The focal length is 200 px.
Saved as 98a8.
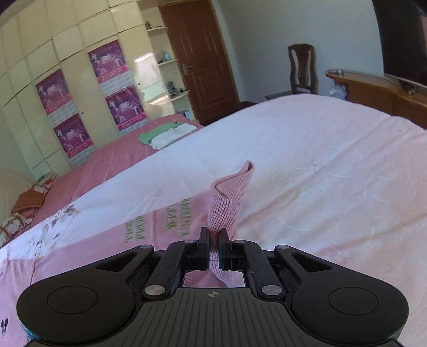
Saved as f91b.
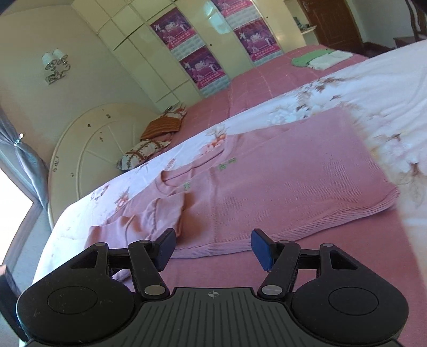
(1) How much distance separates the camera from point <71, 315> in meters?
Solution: 0.04 meters.
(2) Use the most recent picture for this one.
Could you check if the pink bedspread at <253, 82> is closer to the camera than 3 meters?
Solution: Yes.
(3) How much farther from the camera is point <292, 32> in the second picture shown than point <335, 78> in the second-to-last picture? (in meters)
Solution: 0.51 meters.
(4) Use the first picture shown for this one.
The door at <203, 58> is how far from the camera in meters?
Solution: 2.59 meters.
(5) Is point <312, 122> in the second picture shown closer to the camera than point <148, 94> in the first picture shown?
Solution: Yes.
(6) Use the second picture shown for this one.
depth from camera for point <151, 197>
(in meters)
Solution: 0.41 meters.
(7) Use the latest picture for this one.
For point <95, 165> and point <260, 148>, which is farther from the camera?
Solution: Point <95, 165>.
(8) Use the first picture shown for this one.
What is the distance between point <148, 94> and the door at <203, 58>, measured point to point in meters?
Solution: 1.12 meters.
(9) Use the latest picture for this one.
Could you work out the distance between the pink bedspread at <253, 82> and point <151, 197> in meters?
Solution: 1.27 meters.
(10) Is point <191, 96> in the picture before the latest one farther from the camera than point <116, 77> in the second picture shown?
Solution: Yes.
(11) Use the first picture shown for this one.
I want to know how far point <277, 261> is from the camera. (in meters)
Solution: 0.08 meters.
